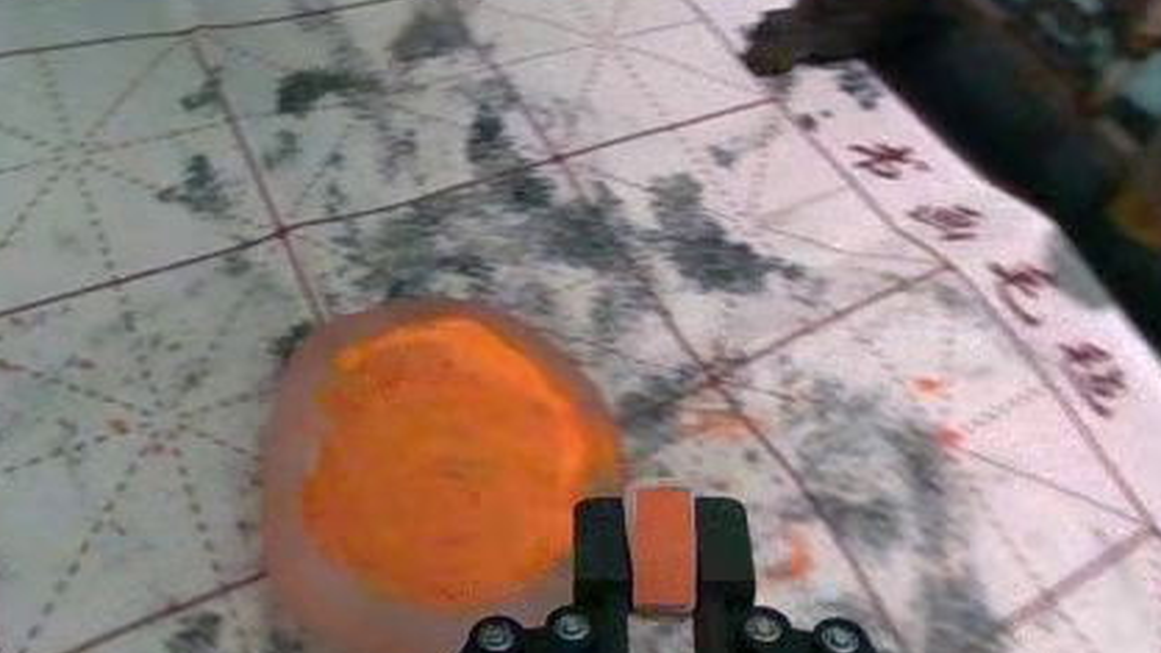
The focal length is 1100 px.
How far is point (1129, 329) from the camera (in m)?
0.37
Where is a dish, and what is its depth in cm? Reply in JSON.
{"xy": [443, 462], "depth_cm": 27.9}
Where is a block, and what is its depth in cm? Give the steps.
Location: (667, 546)
Edge pixels: (661, 484), (661, 615)
Span in the image = 615 - 484 = 131 px
Real span: about 1.7 cm
Distance = focal length * real span / span in the image = 1100 * 1.7 / 131 = 14.3 cm
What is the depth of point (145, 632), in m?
0.25
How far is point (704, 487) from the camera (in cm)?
30.3
